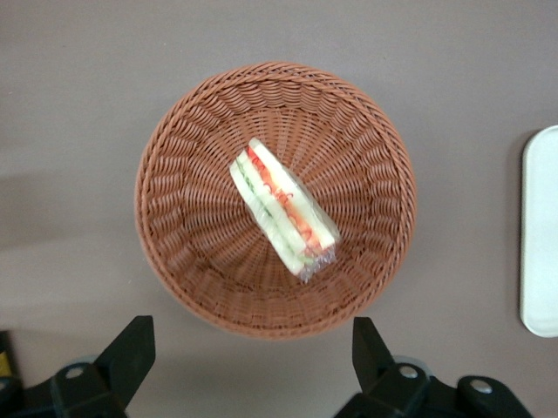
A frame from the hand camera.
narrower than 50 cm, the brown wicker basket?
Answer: yes
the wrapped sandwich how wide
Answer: 5.4 cm
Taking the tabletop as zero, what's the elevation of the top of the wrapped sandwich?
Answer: 12.9 cm
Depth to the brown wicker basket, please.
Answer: 40.1 cm
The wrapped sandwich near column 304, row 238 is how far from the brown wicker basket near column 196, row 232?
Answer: 16.6 cm
